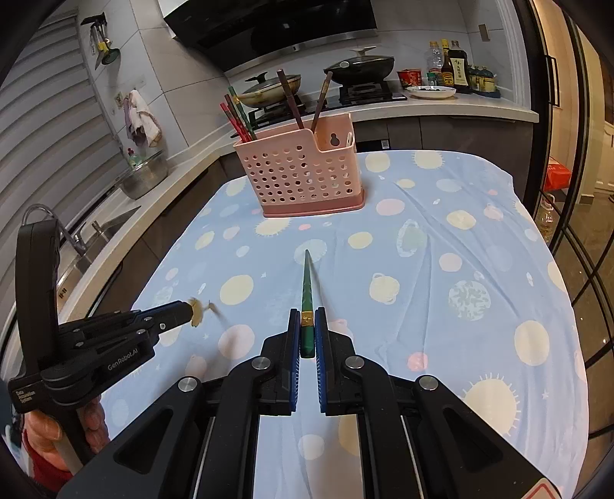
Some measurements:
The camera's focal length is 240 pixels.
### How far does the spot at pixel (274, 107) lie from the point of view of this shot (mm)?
Looks like 969mm.

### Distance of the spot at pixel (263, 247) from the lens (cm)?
I'd estimate 36.6cm.

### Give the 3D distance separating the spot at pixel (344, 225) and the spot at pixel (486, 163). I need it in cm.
Roughly 36.2cm.

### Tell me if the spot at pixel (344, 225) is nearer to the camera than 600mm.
Yes.

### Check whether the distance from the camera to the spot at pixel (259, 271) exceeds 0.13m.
Yes.

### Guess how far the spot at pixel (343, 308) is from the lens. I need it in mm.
It's 252mm away.

